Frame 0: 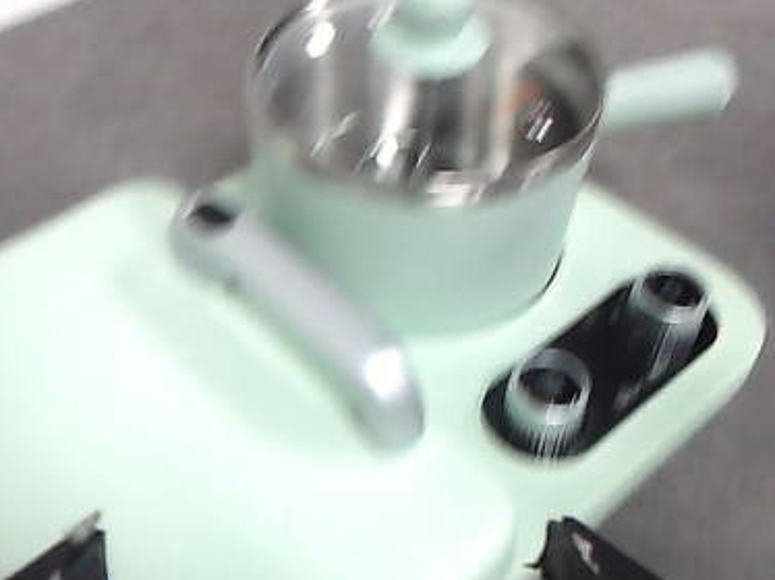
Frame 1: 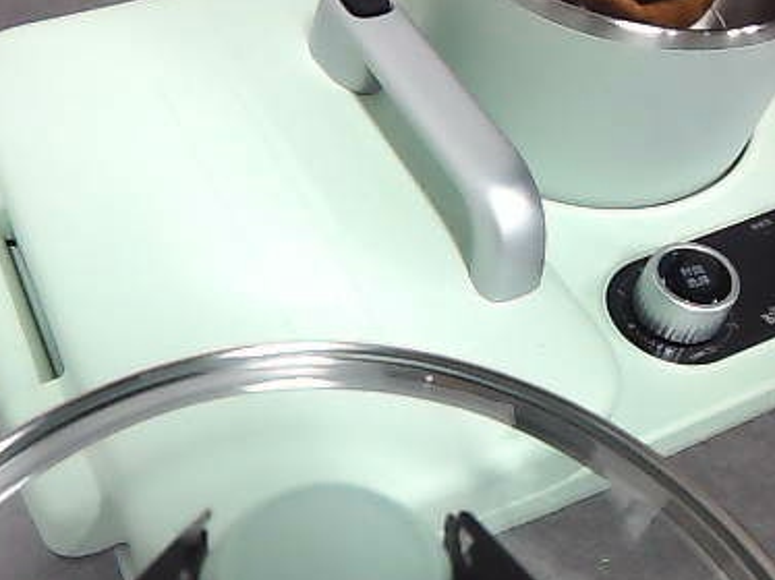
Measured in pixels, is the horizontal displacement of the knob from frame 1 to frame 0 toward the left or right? left
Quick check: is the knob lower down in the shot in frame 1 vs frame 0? no
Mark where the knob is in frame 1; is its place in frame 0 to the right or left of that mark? left
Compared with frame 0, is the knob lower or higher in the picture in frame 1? higher
